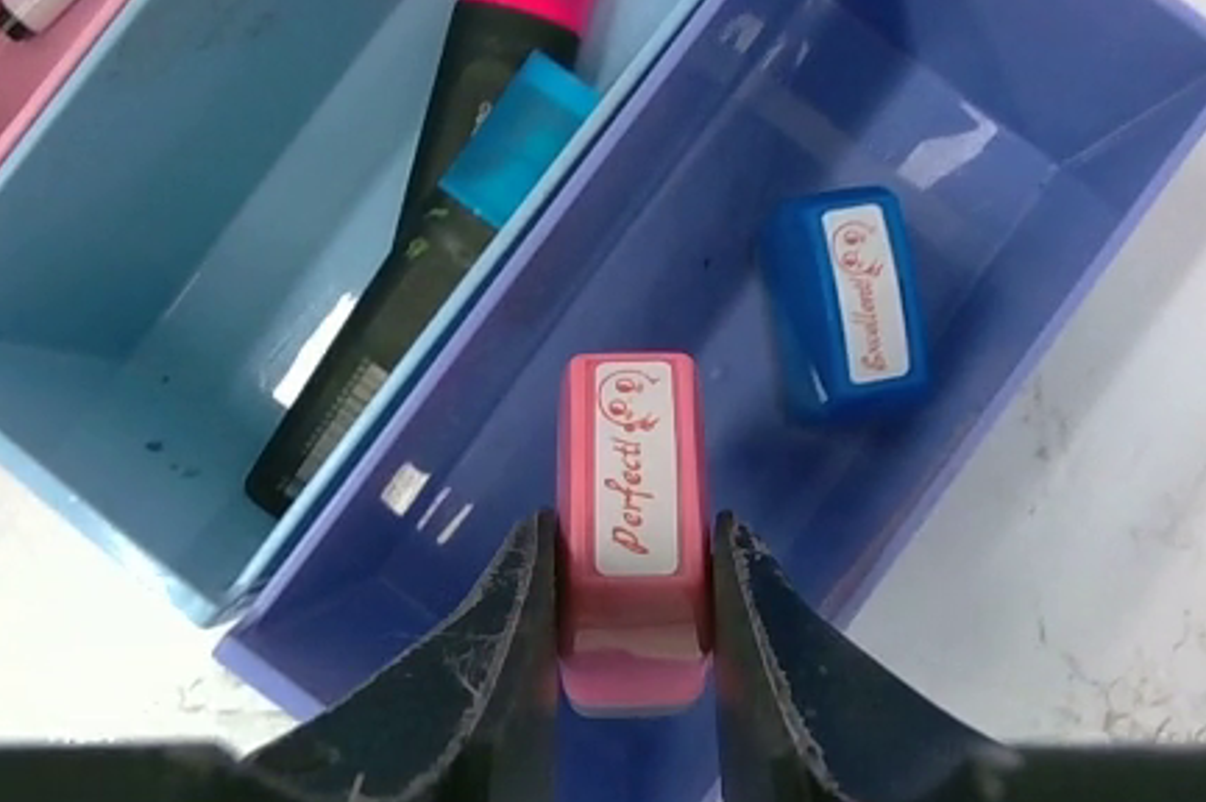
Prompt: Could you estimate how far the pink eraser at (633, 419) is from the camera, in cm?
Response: 13.8 centimeters

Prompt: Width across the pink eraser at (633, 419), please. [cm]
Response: 1.8 centimeters

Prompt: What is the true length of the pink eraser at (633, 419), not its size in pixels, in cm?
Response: 4.8 centimeters

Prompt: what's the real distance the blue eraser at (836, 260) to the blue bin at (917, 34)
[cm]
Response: 7.2 centimeters

